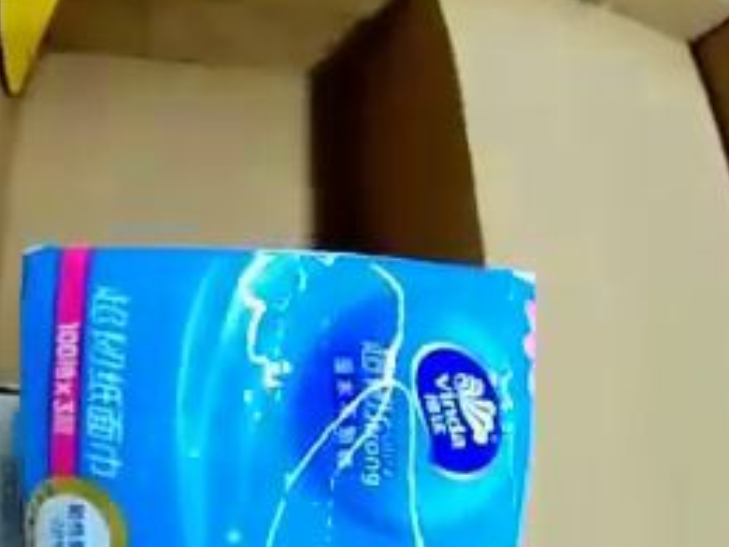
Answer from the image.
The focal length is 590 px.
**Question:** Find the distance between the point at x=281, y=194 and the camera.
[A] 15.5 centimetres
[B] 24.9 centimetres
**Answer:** [B] 24.9 centimetres

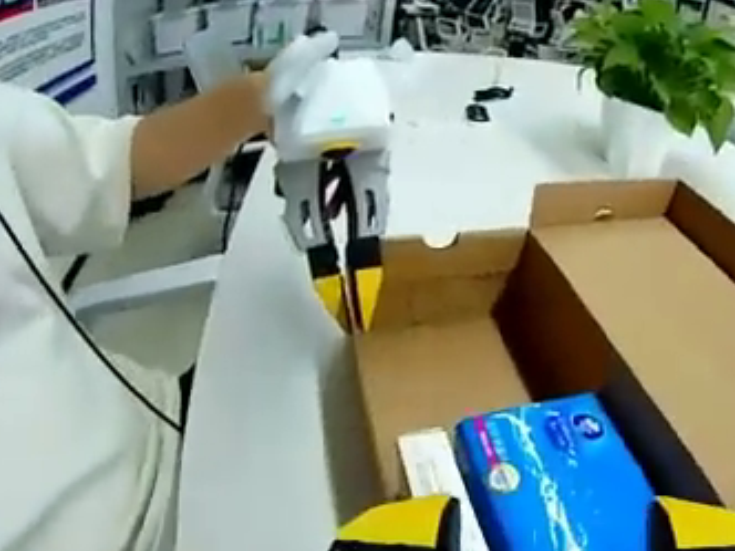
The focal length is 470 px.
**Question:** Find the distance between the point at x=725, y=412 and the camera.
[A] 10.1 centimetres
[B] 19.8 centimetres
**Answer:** [B] 19.8 centimetres

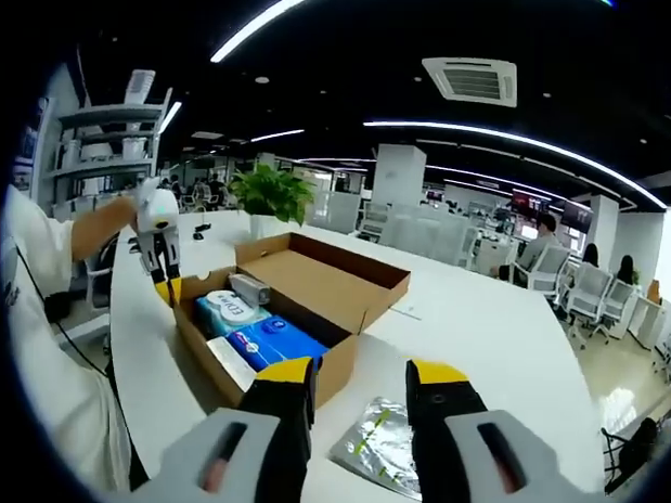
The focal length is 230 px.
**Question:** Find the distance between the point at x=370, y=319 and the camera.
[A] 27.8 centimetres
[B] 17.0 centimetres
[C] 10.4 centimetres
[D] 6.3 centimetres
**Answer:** [A] 27.8 centimetres

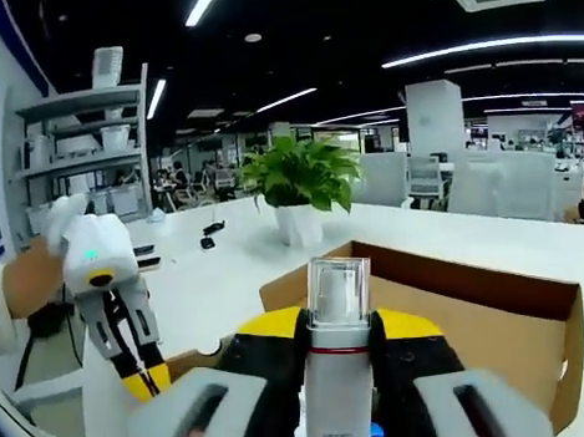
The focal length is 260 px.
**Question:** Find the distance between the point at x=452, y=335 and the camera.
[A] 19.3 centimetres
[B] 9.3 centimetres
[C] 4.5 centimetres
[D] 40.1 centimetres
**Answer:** [A] 19.3 centimetres

